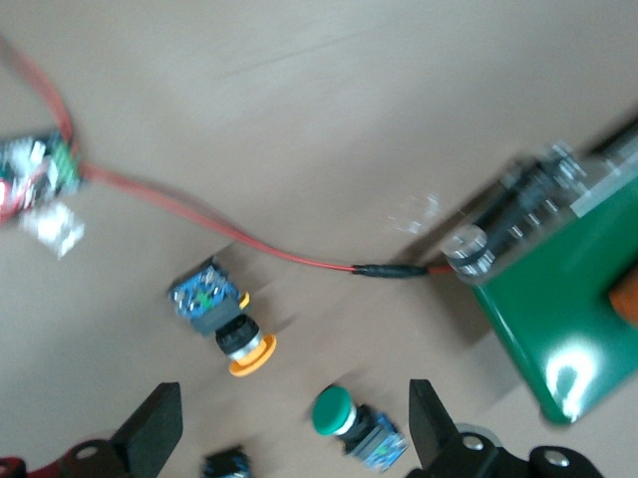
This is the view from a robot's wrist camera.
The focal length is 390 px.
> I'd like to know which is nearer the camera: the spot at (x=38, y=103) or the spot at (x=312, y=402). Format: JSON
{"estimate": "spot at (x=38, y=103)"}
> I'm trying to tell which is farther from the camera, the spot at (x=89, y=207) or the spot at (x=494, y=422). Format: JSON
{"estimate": "spot at (x=494, y=422)"}
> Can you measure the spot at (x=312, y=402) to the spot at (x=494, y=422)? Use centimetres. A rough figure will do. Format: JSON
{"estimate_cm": 18}
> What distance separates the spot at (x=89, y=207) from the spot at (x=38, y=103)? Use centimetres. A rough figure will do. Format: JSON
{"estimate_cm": 7}
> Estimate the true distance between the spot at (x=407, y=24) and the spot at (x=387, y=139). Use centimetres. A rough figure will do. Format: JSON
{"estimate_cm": 8}
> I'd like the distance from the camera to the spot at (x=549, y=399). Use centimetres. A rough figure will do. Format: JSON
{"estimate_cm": 28}
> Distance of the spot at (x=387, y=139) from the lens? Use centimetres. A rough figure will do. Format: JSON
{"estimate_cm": 28}
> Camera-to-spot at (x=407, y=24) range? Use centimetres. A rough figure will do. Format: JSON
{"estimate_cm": 26}
